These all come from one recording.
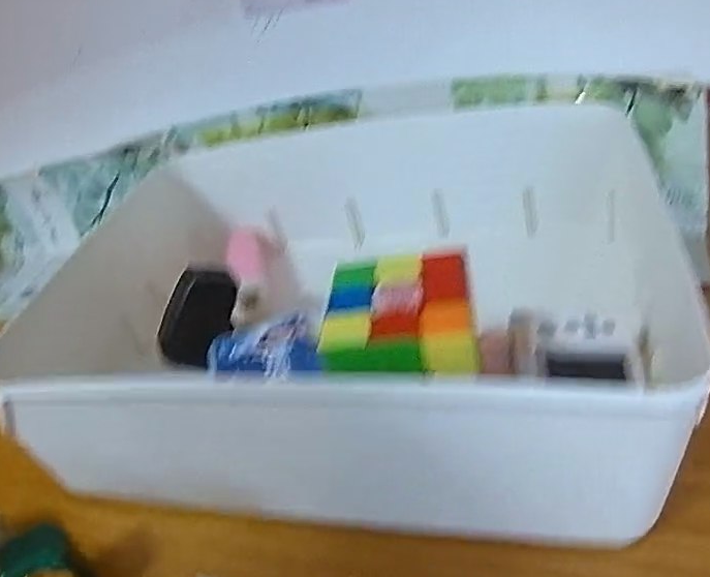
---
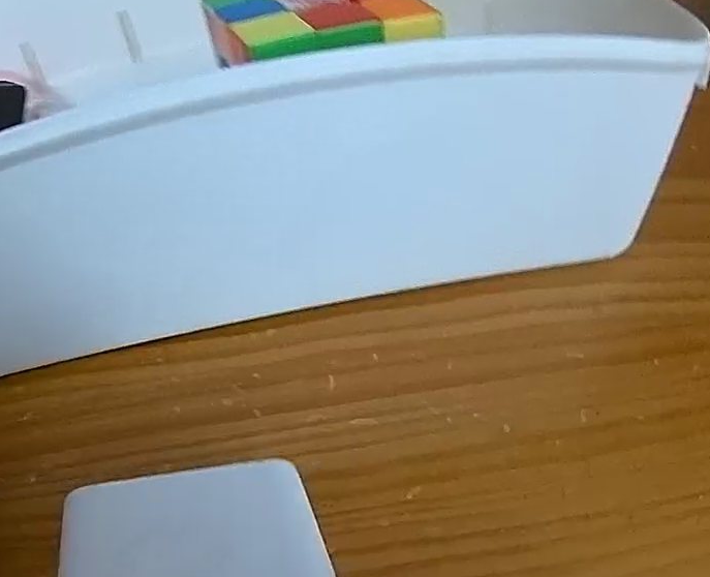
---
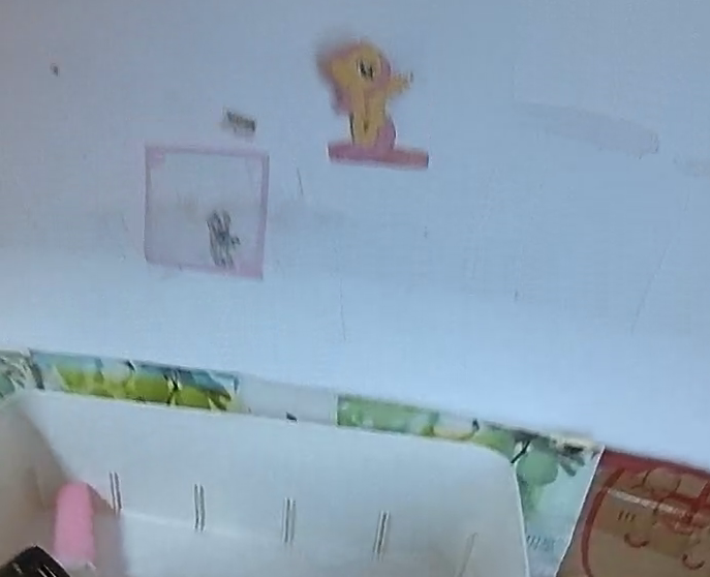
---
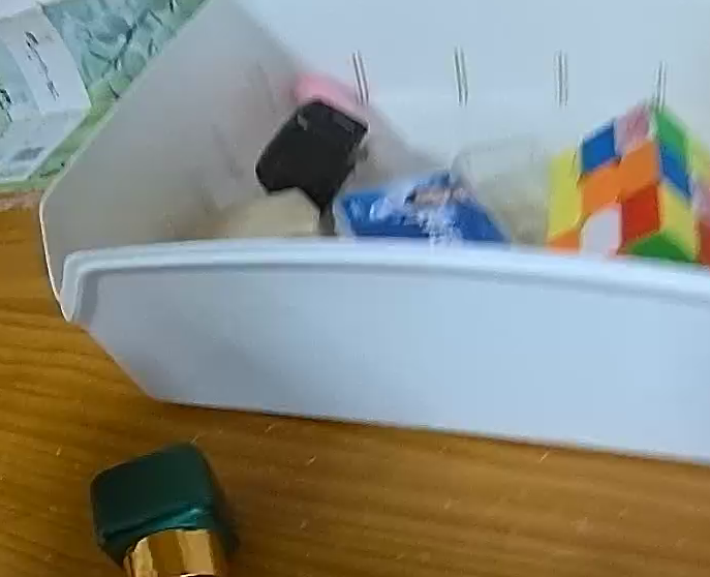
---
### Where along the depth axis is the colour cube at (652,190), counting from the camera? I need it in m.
0.178

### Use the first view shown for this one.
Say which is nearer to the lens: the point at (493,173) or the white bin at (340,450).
white bin at (340,450)

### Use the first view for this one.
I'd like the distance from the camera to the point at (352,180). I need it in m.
0.419

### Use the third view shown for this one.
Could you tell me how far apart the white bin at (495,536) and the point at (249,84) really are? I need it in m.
0.265

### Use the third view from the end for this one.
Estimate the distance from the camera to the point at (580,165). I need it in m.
0.174

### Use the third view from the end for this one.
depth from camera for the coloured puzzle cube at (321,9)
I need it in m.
0.164

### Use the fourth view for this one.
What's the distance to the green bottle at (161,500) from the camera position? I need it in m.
0.164

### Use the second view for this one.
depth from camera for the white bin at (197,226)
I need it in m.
0.160

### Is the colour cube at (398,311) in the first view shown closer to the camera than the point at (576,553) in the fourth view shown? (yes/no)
No

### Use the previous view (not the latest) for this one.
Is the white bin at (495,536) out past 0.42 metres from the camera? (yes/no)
No

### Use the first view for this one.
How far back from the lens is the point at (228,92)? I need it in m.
0.432

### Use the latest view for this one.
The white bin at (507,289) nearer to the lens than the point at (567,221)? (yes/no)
Yes

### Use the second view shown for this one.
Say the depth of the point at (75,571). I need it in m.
0.097

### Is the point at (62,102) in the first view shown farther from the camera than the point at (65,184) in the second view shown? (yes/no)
Yes

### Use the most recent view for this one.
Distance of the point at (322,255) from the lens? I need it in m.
0.155

